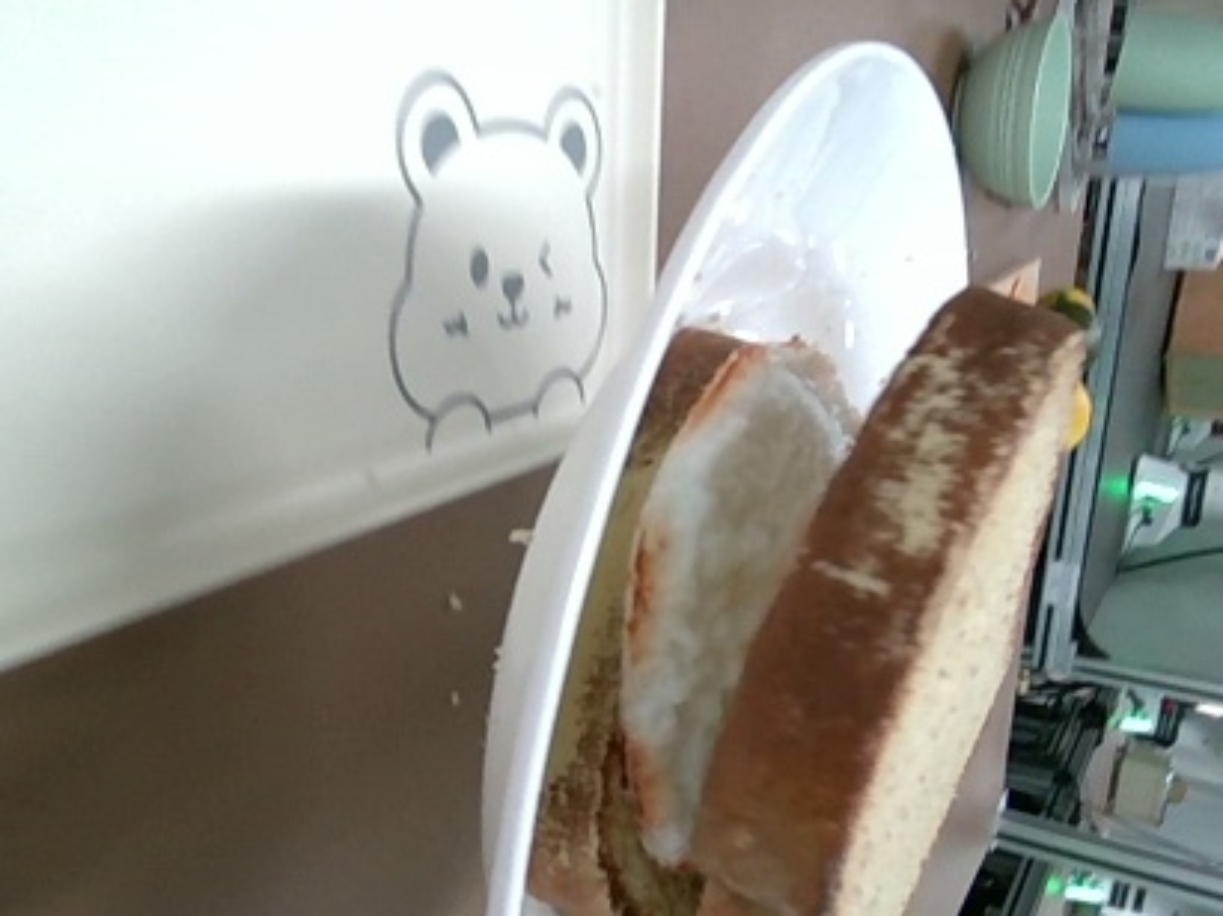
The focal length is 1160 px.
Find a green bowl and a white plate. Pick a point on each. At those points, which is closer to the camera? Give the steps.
Green bowl: pixel (1019, 90), depth ~ 72.1 cm
White plate: pixel (825, 233), depth ~ 21.6 cm
Compare the depths: 21.6 < 72.1
Answer: white plate
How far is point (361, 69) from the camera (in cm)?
27.6
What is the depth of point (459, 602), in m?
0.355
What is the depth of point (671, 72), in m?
0.414
